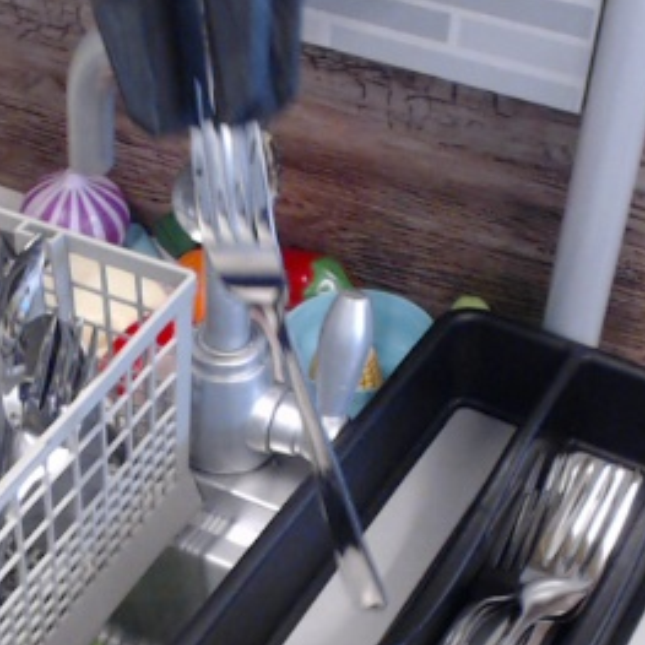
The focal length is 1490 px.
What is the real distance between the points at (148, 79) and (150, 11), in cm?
1.7
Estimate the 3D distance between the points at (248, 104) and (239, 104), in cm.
0.2
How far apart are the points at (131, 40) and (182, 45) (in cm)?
2.2
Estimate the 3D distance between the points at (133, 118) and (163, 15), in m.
0.029
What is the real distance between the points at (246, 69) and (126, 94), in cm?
3.3
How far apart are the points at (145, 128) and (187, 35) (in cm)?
3.1
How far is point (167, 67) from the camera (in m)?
0.371
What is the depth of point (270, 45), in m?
0.370
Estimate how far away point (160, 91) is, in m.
0.368
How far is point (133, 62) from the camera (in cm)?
36.2
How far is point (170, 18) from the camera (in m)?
0.374
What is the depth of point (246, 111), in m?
0.356
